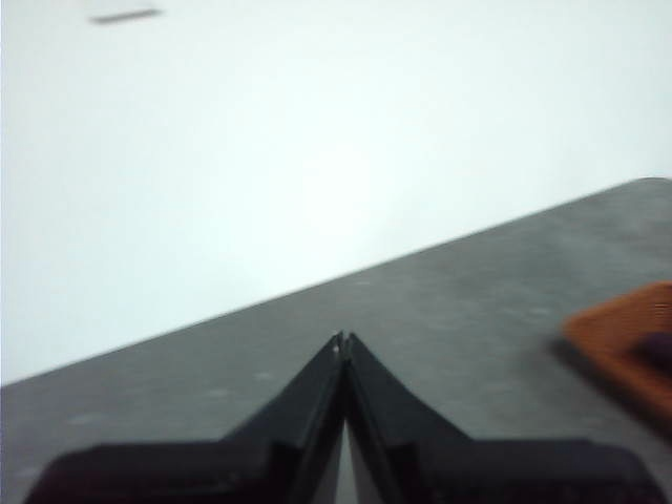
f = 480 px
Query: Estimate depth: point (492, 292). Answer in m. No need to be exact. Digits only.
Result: 0.76
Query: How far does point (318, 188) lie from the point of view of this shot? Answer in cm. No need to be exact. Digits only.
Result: 78
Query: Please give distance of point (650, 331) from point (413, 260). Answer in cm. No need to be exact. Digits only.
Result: 39
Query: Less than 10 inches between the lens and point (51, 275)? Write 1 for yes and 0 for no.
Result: 0
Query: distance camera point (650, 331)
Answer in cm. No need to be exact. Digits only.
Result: 61
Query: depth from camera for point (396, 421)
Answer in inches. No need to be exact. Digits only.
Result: 3
